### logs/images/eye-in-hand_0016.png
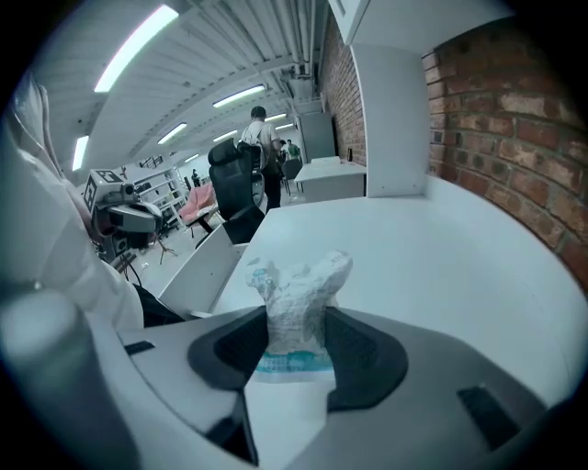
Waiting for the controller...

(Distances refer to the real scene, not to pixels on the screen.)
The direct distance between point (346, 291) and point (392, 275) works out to 3.2 inches.
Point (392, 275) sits 7.5 inches from the camera.
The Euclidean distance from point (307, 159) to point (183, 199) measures 157.8 inches.
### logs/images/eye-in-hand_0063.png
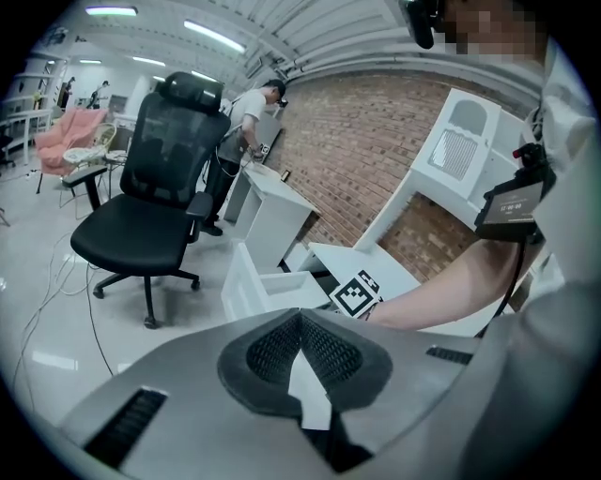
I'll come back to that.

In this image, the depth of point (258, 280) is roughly 10.1 inches.
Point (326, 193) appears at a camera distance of 50.6 inches.
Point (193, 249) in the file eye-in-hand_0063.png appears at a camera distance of 40.8 inches.
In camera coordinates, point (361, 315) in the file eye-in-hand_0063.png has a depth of 9.0 inches.
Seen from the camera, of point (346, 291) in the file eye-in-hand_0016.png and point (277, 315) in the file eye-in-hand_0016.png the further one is point (346, 291) in the file eye-in-hand_0016.png.
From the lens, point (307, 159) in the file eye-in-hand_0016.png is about 86.4 inches away.
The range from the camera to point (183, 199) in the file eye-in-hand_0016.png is 141.2 inches.
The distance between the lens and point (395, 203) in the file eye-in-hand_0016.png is 15.1 inches.
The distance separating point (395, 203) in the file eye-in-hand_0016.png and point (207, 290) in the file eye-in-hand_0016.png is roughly 27.6 inches.
